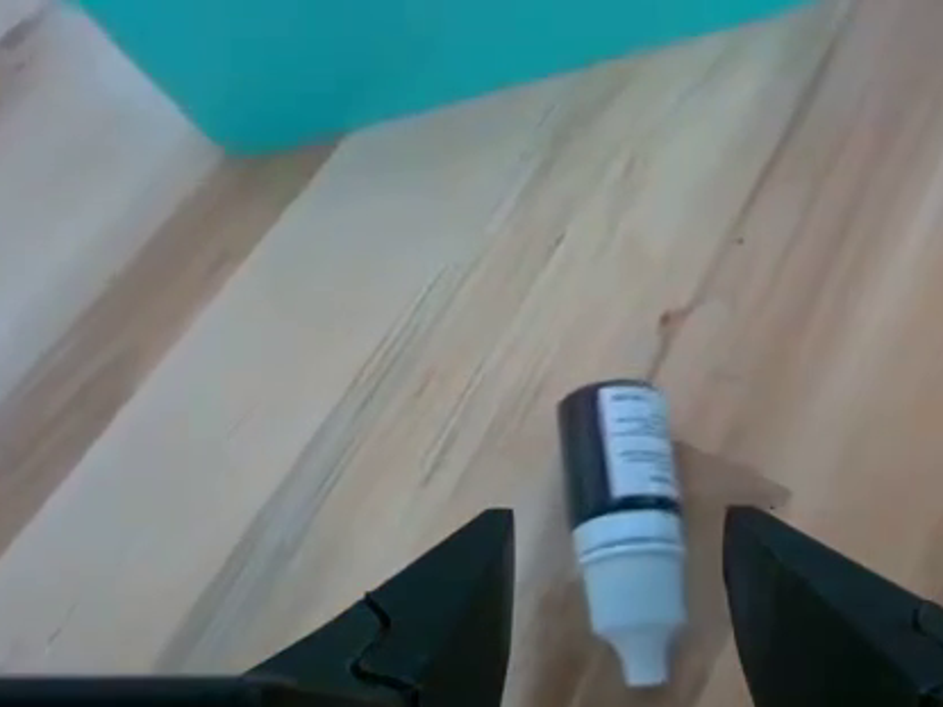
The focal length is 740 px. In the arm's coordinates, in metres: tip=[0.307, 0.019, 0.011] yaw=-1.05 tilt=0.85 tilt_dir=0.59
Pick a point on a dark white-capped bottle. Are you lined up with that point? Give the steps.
Dark white-capped bottle: pixel (623, 505)
Going straight down, the gripper lands at: (625, 552)
Offset right in the picture ≈ 0.000 m
Offset up in the picture ≈ 0.007 m
Picture right, in the arm's axes = (cos(yaw), sin(yaw)) = (cos(-1.05), sin(-1.05)) = (0.498, -0.867)
Picture up, in the arm's axes = (-sin(yaw), cos(yaw)) = (0.867, 0.498)
Move = offset right × picture right + offset up × picture up = 0.000 × (0.498, -0.867) + 0.007 × (0.867, 0.498) = (0.006, 0.003) m
Target = tip + move = (0.307, 0.019) + (0.006, 0.003) = (0.313, 0.022) m
Distance to move = √(0.006² + 0.003²) = 0.007 m
Lined up (within 0.02 m)? 0.007 < 0.02, so yes
